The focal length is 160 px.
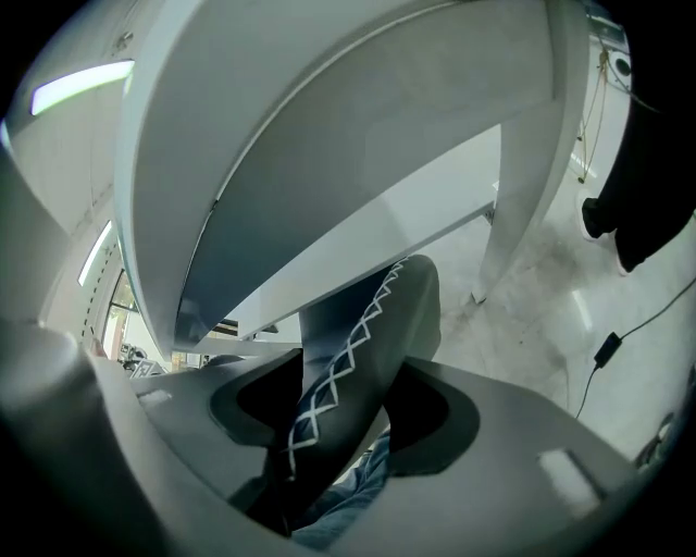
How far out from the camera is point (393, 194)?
224 millimetres

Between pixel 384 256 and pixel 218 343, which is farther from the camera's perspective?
pixel 218 343

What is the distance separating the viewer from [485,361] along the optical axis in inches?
18.24

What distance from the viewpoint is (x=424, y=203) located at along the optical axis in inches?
7.49

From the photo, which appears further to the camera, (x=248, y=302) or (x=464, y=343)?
(x=464, y=343)

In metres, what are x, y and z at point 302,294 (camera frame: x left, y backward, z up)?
(0.077, -0.297, -0.029)

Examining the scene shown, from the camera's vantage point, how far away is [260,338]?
1454 mm

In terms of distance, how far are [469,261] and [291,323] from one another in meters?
1.19

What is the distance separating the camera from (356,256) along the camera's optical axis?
24.1cm

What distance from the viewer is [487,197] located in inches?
5.56

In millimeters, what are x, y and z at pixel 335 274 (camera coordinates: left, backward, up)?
(15, -258, 6)

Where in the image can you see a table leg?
[511, 217]

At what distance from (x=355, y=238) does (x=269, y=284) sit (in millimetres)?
256

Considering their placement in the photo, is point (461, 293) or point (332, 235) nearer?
point (332, 235)

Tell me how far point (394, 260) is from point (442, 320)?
56.5 centimetres

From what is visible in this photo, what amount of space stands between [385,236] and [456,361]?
623 mm

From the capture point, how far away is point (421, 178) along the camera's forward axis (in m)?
0.20

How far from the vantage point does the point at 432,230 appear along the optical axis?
18.1 cm
